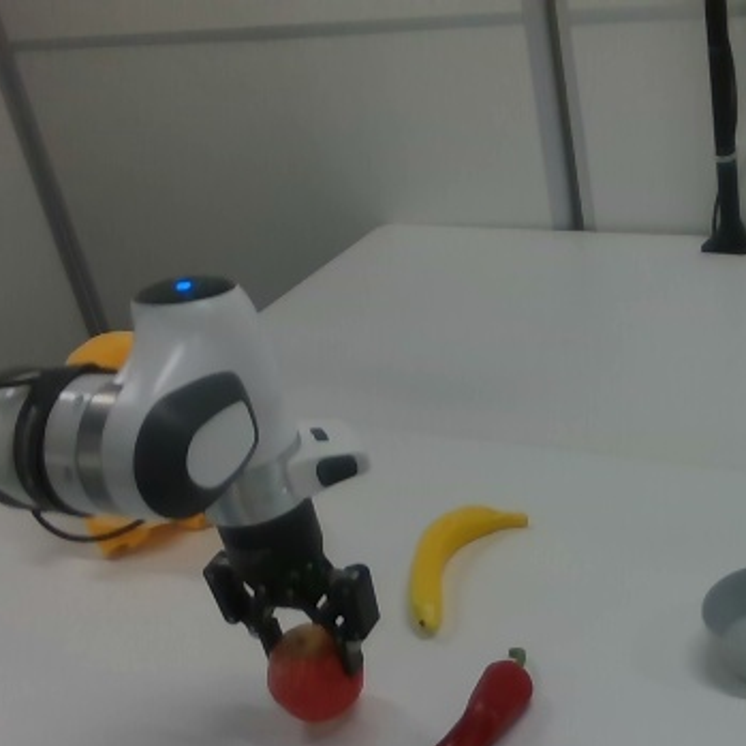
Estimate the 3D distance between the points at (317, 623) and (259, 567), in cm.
7.5
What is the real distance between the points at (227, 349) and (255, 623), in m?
0.276
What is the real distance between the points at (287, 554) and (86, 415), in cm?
20.5
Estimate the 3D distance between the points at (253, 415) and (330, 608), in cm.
19.4
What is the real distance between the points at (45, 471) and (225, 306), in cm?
16.1
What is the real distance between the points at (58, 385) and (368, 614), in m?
0.307
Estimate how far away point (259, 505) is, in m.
0.954
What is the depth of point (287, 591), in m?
1.023
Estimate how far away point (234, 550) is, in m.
0.991
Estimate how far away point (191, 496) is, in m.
0.854
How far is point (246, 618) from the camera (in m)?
1.083
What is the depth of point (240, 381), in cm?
90.2
